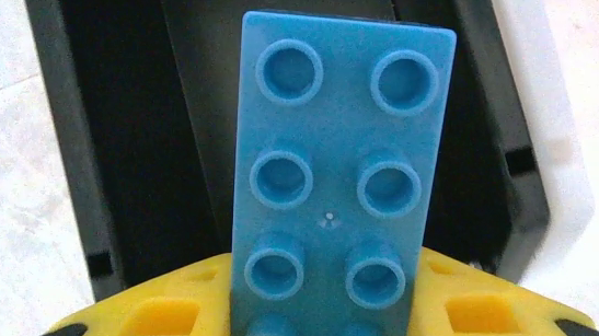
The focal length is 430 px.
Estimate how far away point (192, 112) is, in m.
0.19
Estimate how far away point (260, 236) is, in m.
0.07
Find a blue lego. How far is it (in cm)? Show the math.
Location: (344, 95)
Endpoints: (234, 191), (427, 205)
Span in the image = sqrt((427 - 234)**2 + (205 - 191)**2) = 194 px
Physical span ~ 3.1 cm
Depth = focal length * physical span / span in the image = 430 * 3.1 / 194 = 6.9 cm
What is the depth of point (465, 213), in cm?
15.1
